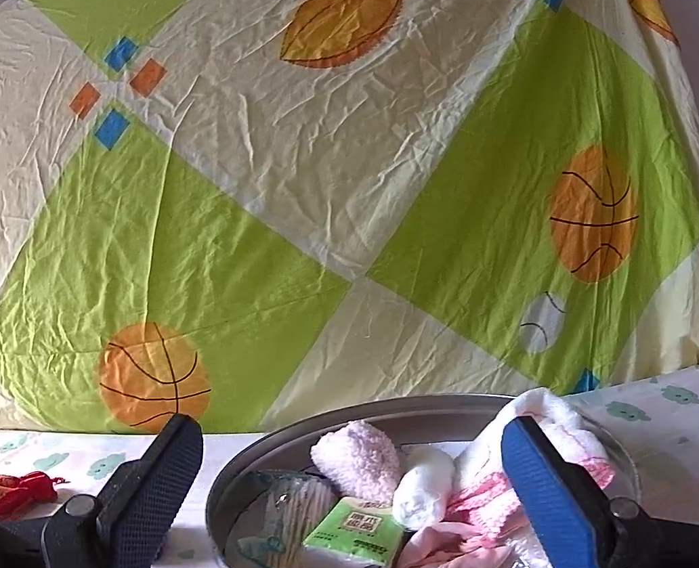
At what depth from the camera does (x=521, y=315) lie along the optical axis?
0.449 meters

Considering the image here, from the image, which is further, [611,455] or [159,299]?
[159,299]

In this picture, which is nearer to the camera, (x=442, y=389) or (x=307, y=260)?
(x=307, y=260)

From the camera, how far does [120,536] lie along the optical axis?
6.3 cm

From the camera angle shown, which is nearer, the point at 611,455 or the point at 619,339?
the point at 611,455

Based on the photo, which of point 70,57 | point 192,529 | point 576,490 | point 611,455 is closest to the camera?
point 576,490

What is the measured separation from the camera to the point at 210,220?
0.411 m

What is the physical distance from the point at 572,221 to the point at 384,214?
0.225 m

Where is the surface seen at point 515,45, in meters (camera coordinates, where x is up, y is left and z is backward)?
(0.280, -0.191, -0.400)

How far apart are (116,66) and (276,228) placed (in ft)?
0.961

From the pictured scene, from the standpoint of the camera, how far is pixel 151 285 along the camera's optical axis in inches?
16.34

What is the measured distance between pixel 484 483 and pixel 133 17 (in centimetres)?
59.4

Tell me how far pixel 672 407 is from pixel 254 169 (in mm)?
529

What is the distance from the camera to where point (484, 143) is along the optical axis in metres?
0.421

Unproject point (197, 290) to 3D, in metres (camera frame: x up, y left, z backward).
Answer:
(-0.006, 0.160, -0.418)

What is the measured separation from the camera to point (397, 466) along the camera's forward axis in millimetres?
261

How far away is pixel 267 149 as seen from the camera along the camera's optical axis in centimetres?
40.8

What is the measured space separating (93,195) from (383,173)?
0.326m

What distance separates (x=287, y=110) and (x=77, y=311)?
332 millimetres

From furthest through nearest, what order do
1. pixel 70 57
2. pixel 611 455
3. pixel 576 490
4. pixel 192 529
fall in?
pixel 70 57 → pixel 192 529 → pixel 611 455 → pixel 576 490

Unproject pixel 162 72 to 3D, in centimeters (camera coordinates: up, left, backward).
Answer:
(24.5, 21.2, -39.6)

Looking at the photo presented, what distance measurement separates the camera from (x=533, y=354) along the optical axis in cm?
45.0

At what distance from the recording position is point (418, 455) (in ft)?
0.906
